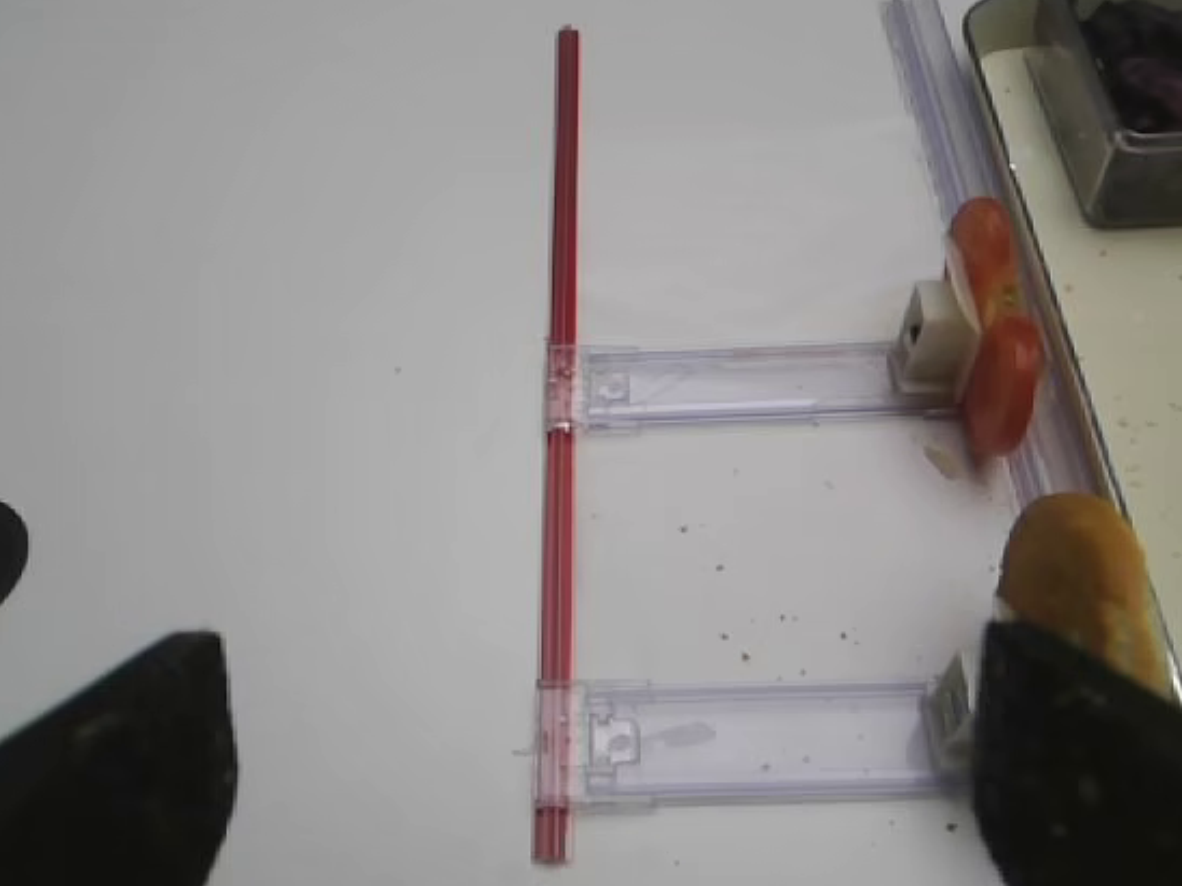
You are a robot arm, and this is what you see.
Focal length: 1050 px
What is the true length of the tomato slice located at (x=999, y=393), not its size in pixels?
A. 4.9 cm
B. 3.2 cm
A
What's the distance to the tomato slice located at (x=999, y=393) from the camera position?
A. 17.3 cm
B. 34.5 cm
B
